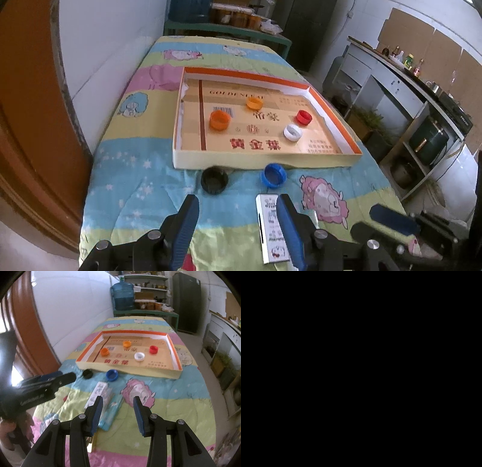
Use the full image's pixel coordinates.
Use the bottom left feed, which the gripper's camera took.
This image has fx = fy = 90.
The distance from the camera to the pale blue flat pack at pixel (112, 411) is 173 mm.
The point at (191, 422) is at a depth of 135 mm.
The depth of the point at (181, 386) is 200 mm.
Straight-line distance, the pale blue flat pack at pixel (112, 411) to the point at (191, 422): 176 mm.
Measured in 3D, the distance from the point at (178, 378) to the point at (148, 406) is 114 mm.
